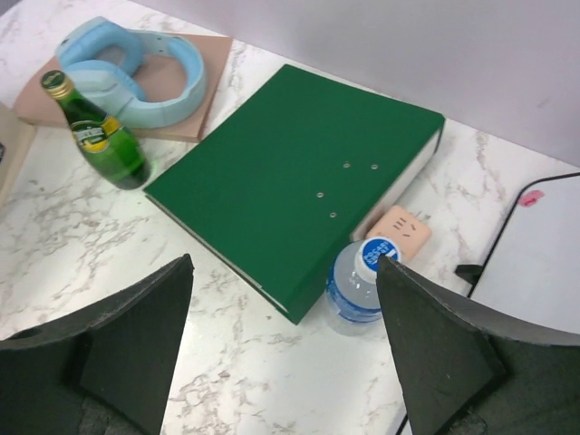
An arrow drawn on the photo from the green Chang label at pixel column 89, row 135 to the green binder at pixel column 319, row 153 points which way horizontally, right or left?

Right.

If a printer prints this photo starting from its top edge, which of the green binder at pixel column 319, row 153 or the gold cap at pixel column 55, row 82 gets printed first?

The gold cap.

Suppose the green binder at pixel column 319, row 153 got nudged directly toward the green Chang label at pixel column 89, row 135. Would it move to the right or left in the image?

Left.

